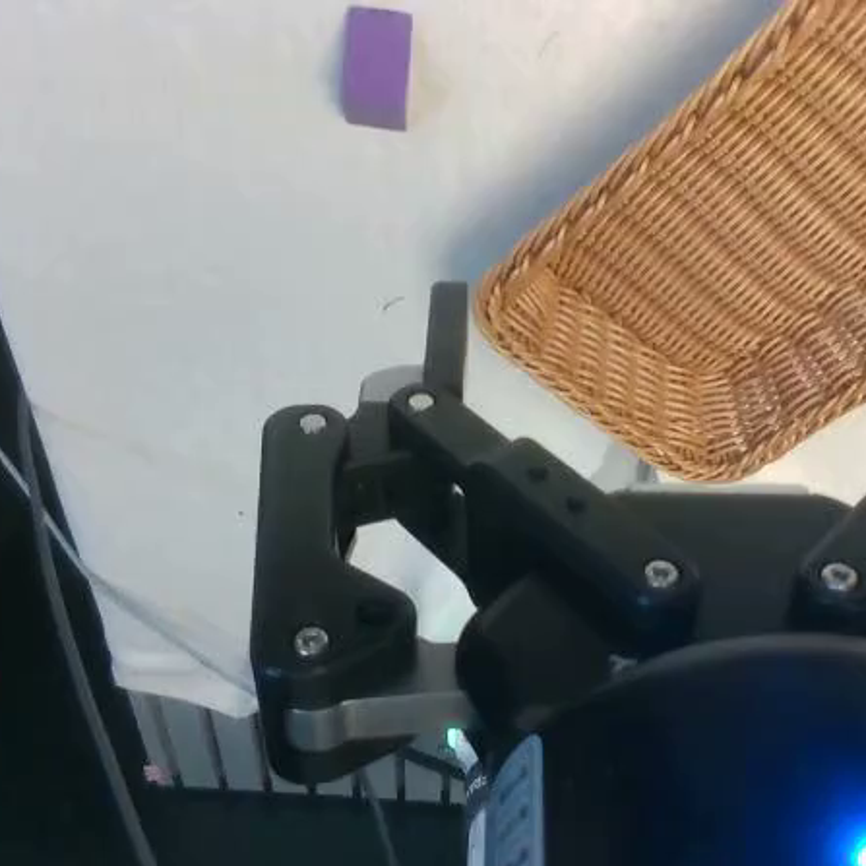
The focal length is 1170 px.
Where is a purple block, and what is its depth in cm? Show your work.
Location: (378, 33)
Endpoints: (343, 66), (409, 70)
Size in pixels = √((409 − 343)² + (70 − 66)²) = 66 px
True size ≈ 3.0 cm
Distance from the camera = focal length × true size / size in pixels = 1170 × 3.0 / 66 = 53.2 cm
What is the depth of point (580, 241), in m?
0.607
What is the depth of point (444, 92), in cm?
56.2
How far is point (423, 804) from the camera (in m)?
1.083
